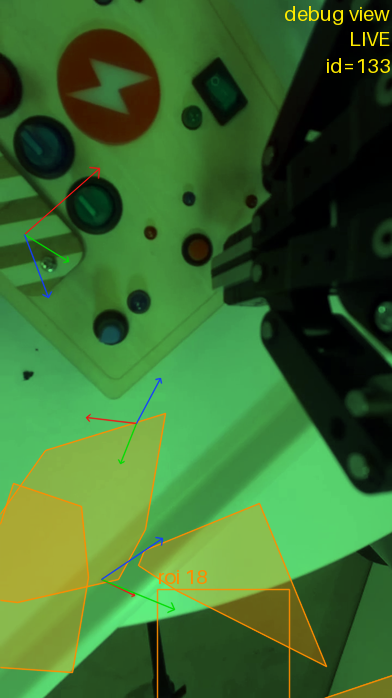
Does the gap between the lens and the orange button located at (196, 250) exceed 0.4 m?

no

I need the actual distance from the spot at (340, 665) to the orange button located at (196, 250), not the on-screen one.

1.687 m

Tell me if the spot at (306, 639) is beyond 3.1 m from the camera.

no

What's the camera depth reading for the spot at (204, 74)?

0.164 m

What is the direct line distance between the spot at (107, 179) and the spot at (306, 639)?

1.580 m

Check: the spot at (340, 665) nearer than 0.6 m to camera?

no

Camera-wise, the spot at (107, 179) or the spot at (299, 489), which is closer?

the spot at (107, 179)

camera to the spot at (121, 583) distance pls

0.243 m

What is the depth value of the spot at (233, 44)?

0.165 m

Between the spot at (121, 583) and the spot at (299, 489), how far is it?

0.127 m

